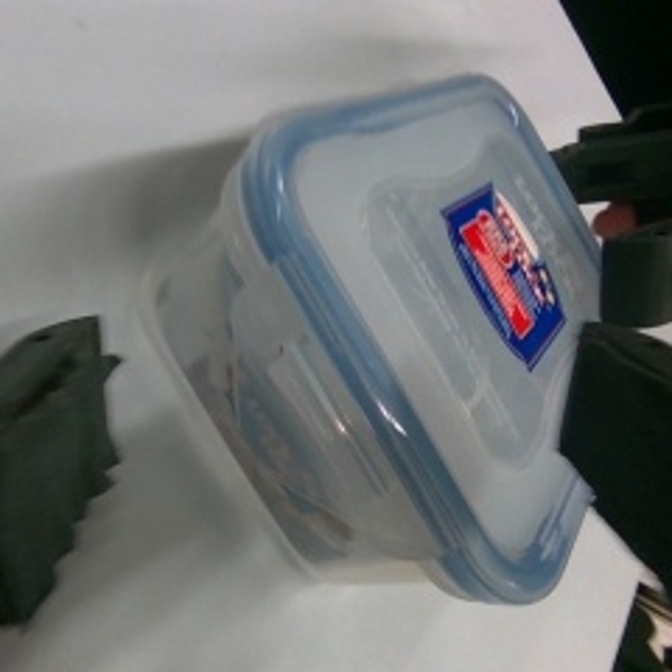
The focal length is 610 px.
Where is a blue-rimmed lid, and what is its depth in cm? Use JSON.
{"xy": [418, 231], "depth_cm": 10.7}
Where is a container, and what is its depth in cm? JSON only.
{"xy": [373, 303], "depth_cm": 8.9}
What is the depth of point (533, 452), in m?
0.112
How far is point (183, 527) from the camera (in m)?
0.119
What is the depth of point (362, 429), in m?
0.085
